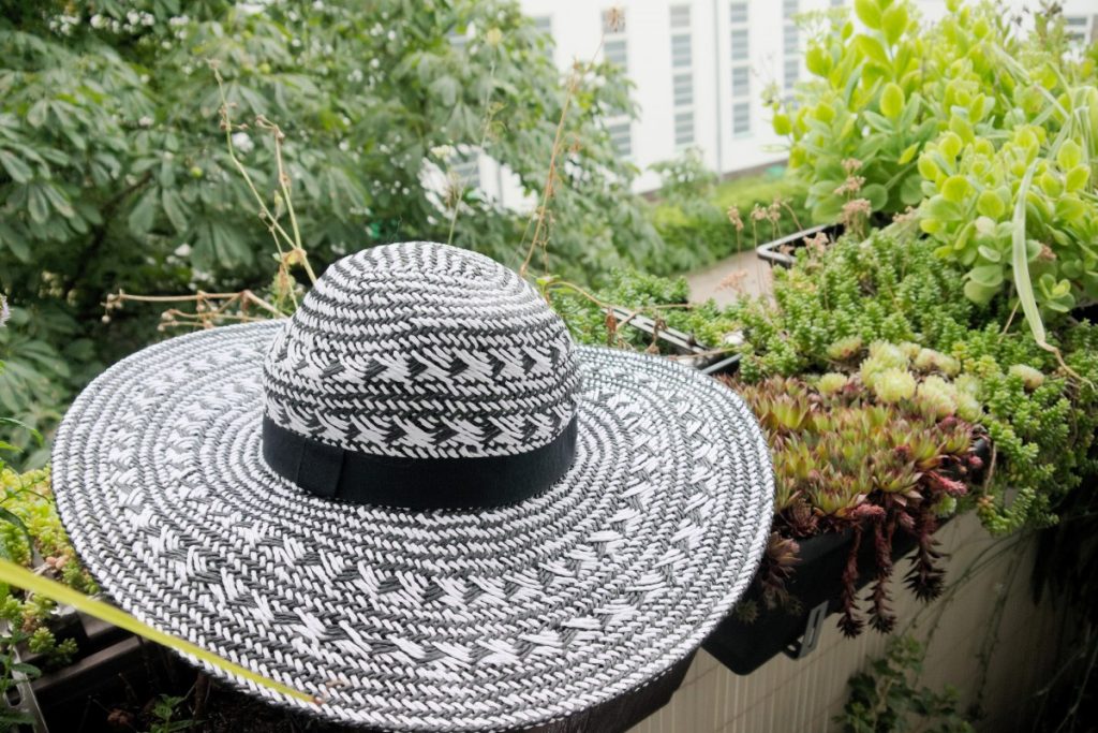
Grasp planning: width of the black ribbon on hat seen at (416, 472)?
0.03 metres
how big is the hat crown seen at (421, 358) lengthwise
0.17 metres
Please tell me the depth of the hat crown seen at (421, 358) as seen from the camera.
0.65 metres
What's the camera's distance to the black ribbon on hat seen at (416, 472)?
0.66 metres
how far away is the black planter box seen at (811, 600) from the hat crown seen at (421, 358)
0.33 metres
